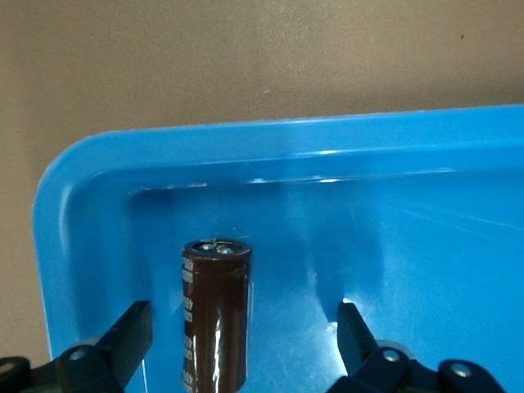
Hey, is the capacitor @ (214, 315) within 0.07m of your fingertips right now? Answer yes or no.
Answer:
yes
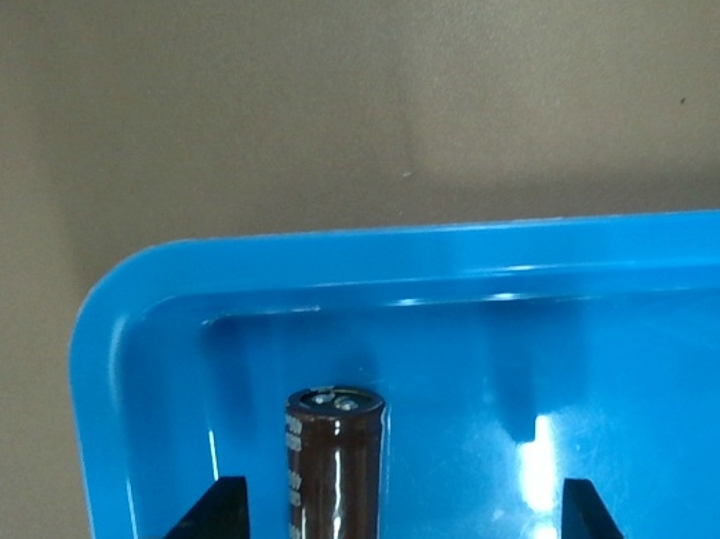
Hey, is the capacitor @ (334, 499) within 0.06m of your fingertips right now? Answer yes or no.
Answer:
yes
